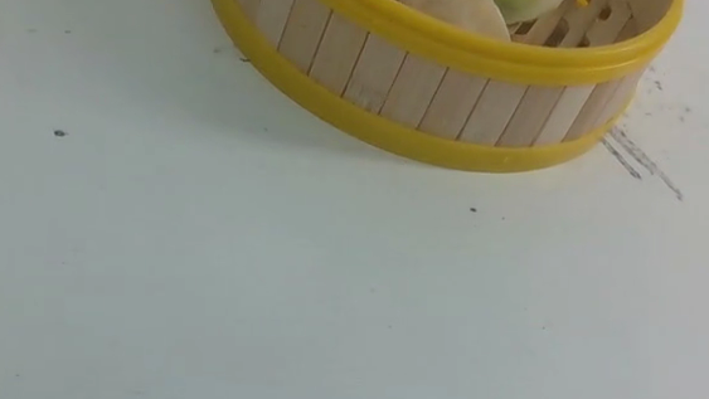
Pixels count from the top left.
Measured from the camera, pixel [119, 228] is 42 cm away.
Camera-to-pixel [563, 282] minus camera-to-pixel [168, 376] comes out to 10 cm.
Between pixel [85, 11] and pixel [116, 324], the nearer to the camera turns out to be pixel [116, 324].
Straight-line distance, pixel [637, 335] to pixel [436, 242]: 9 cm.
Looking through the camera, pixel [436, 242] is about 47 cm away.
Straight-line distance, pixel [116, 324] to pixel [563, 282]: 19 cm.
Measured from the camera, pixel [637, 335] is 47 cm away.
